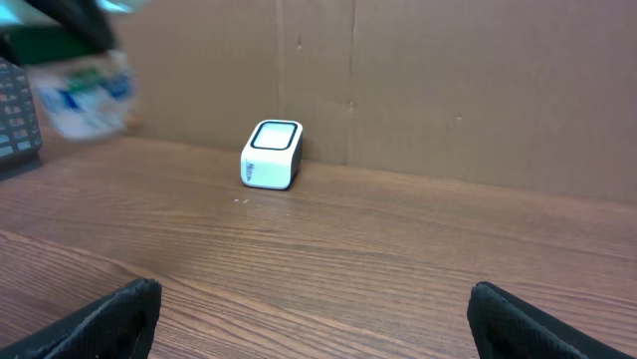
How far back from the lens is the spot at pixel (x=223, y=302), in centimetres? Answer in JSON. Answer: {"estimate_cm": 33.0}
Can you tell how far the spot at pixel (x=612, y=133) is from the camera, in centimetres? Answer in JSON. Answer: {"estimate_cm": 48.7}
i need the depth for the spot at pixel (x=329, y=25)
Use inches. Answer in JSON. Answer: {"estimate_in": 22.2}
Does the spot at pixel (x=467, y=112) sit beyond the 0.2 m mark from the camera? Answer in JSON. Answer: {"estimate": true}
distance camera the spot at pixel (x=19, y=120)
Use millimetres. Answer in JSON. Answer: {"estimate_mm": 585}
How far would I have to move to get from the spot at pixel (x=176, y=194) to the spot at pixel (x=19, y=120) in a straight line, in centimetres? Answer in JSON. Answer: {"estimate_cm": 34.0}
